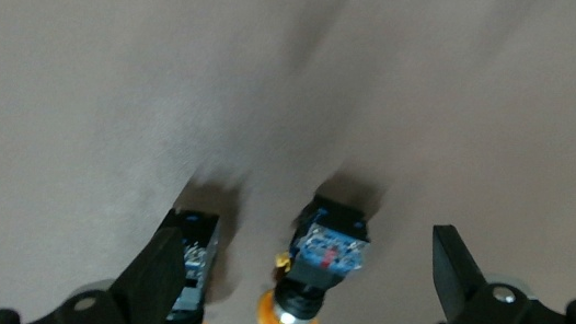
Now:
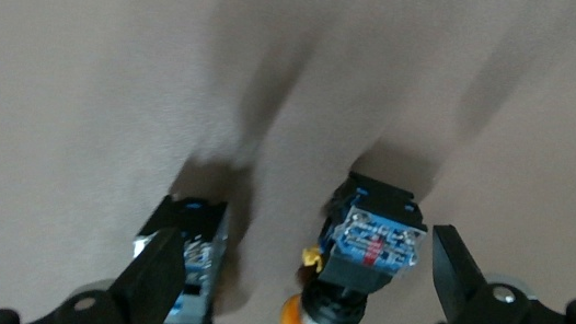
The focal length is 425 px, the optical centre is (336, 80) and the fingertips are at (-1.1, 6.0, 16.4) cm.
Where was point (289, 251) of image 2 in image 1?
[266, 255]
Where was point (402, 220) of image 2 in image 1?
[352, 234]
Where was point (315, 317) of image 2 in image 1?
[284, 307]
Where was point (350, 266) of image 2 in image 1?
[311, 268]
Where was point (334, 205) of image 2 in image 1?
[301, 220]
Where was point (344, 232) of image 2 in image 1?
[306, 242]
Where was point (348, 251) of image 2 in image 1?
[309, 257]
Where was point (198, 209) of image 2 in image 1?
[196, 221]
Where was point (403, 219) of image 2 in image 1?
[353, 233]
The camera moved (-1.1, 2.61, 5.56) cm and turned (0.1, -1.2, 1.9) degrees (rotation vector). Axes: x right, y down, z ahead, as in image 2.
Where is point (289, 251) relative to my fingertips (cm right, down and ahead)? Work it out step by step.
In image 1: (266, 255)
Lens distortion: small
Without the rotation = (266, 255) rotated by (-0.1, 1.2, -1.9) degrees = (281, 257)
Parallax in x = 281 - 289 = -8 px, too small to triangulate
Depth by eye ≈ 20.9 cm
Right of the camera = (x - centre x) × depth / focal length = (289 - 336) × 20.9 / 425 = -2.3 cm
Down from the camera = (y - centre y) × depth / focal length = (251 - 80) × 20.9 / 425 = 8.4 cm
From the fingertips = (right, down, depth) - fingertips = (-2.3, 8.4, 20.9) - (-1.1, 6.0, 16.4) = (-1.2, 2.4, 4.5) cm
Between the fingers? no
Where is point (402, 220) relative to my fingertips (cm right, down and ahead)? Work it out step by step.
In image 1: (352, 234)
Lens distortion: small
Without the rotation = (352, 234) rotated by (-0.1, 1.2, -1.9) degrees = (366, 234)
Parallax in x = 366 - 402 = -36 px
Pixels from centre = 366 - 336 = 30 px
Depth = (focal length × move right - pixels from centre × move ahead) / parallax = (425 × (-1.1) - 30 × 5.56) / (-36) = (-467.5 - 166.8) / (-36) = -634.3 / (-36) = 17.6 cm
Right of the camera = (x - centre x) × depth / focal length = (402 - 336) × 17.6 / 425 = 2.7 cm
Down from the camera = (y - centre y) × depth / focal length = (220 - 80) × 17.6 / 425 = 5.8 cm
From the fingertips = (right, down, depth) - fingertips = (2.7, 5.8, 17.6) - (-1.1, 6.0, 16.4) = (3.8, -0.2, 1.2) cm
Between the fingers? maybe
